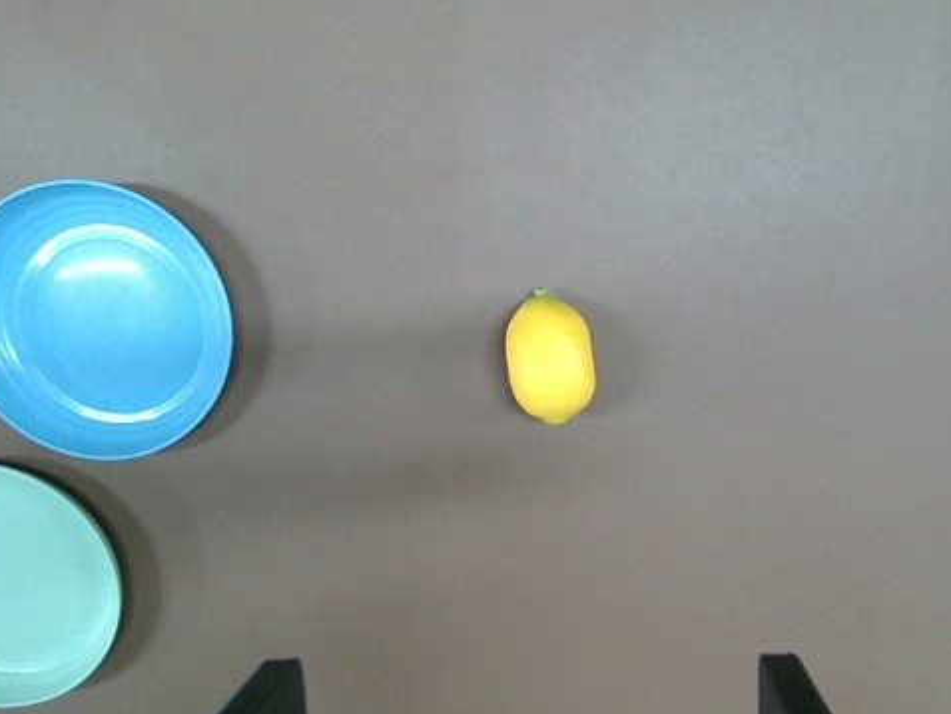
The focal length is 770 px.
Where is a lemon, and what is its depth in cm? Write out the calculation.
Position in the image: (549, 357)
Edge pixels: (543, 289), (556, 424)
Span in pixels = √((556 - 543)² + (424 - 289)²) = 136 px
Physical span ≈ 9.3 cm
Depth = focal length × physical span / span in pixels = 770 × 9.3 / 136 = 52.7 cm
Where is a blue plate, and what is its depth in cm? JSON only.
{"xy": [92, 318], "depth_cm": 55.6}
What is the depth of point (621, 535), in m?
0.589
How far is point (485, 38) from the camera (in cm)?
52.4
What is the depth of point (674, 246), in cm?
54.8
